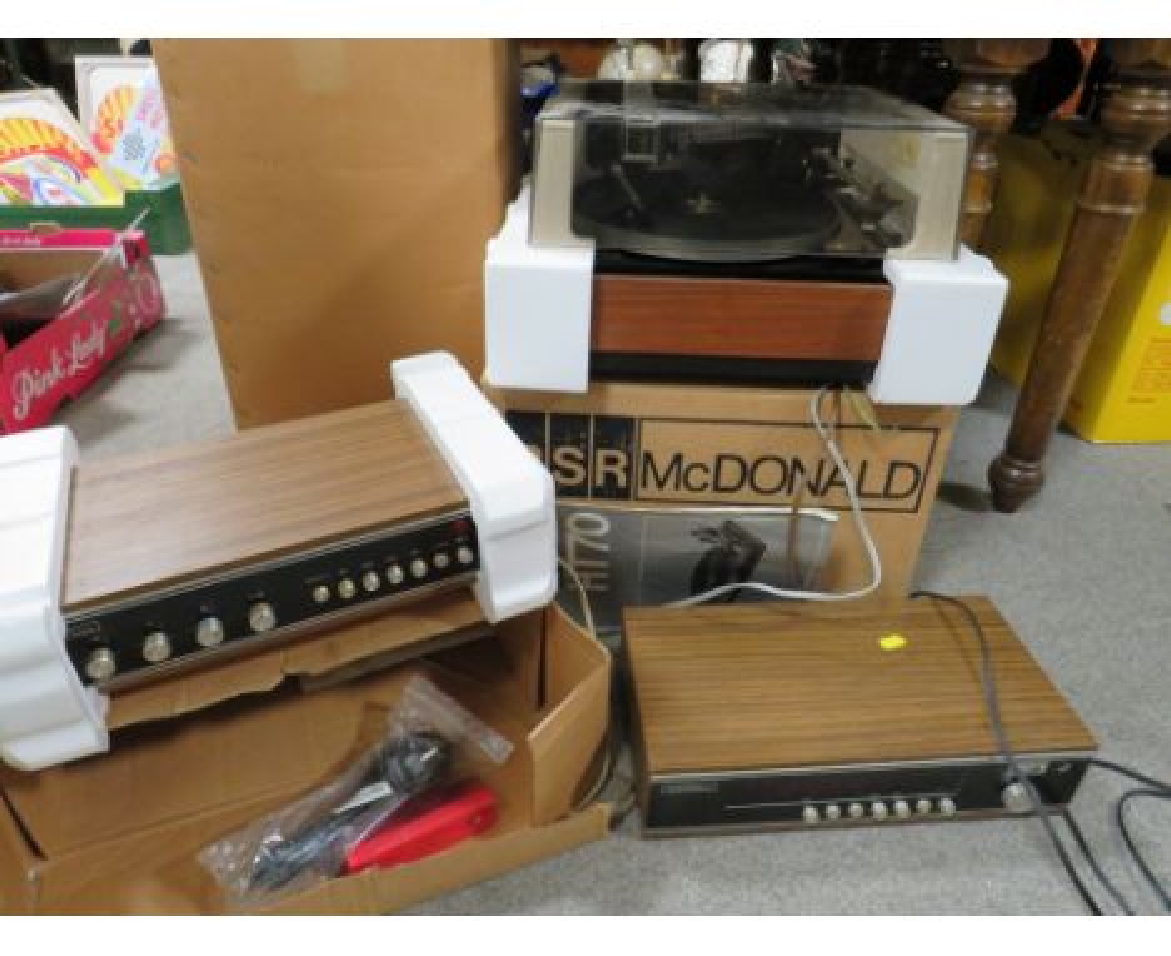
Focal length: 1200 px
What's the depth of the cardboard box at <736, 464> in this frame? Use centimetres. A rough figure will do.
Around 119 cm.
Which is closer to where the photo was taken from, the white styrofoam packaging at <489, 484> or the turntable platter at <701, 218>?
The white styrofoam packaging.
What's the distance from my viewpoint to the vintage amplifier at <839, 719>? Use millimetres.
Around 1052 mm.
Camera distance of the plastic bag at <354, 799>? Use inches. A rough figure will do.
Around 41 in.
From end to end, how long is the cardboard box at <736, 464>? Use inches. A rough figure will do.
Around 17 in.
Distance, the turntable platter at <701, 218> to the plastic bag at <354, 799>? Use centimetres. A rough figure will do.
Around 62 cm.
